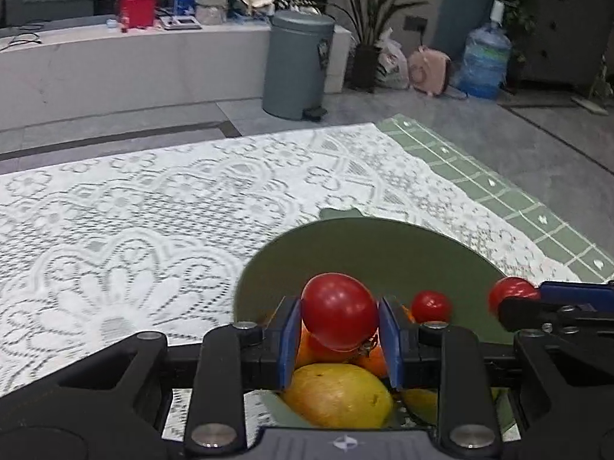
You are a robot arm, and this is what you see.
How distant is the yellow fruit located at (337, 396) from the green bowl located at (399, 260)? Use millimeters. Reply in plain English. The actual distance between the green bowl located at (399, 260) and the yellow fruit located at (337, 396) is close to 141 mm.
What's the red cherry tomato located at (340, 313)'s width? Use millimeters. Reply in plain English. The width across the red cherry tomato located at (340, 313) works out to 24 mm.
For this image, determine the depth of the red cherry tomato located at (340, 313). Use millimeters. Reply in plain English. The range from the camera to the red cherry tomato located at (340, 313) is 143 mm.
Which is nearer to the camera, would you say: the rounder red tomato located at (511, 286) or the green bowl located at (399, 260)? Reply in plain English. When the rounder red tomato located at (511, 286) and the green bowl located at (399, 260) are compared by distance to the camera, the closer is the rounder red tomato.
